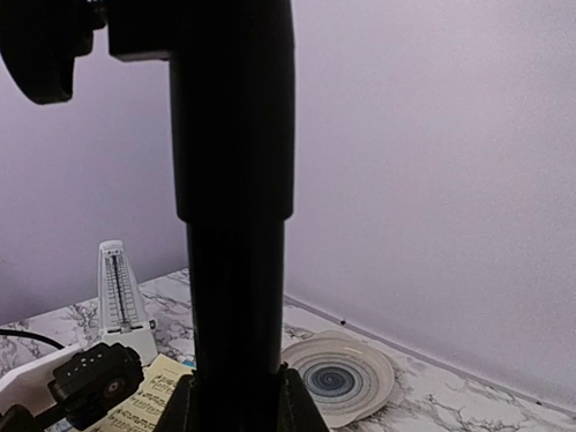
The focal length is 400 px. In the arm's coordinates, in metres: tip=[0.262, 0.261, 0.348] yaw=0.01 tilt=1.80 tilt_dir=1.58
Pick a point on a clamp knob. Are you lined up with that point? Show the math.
Clamp knob: at (42, 20)
Where the gripper would land, going straight down: (234, 389)
Gap right in the image: about -0.037 m
Gap up in the image: about -0.006 m (measured parallel to the ground, though from here the point appears above the landing spot)
Image right, in the arm's axes = (cos(yaw), sin(yaw)) = (cos(0.01), sin(0.01)) = (1.000, 0.010)
Image up, in the arm's axes = (-sin(yaw), cos(yaw)) = (-0.010, 1.000)
Move = gap right * image right + gap up * image up = -0.037 * (1.000, 0.010) + (-0.006) * (-0.010, 1.000) = (-0.037, -0.006) m
Goal = tip + move = (0.262, 0.261) + (-0.037, -0.006) = (0.225, 0.255) m
Distance to move = sqrt((-0.037)^2 + (-0.006)^2) = 0.037 m
Lined up (within 0.02 m)? 0.037 >= 0.02, so no
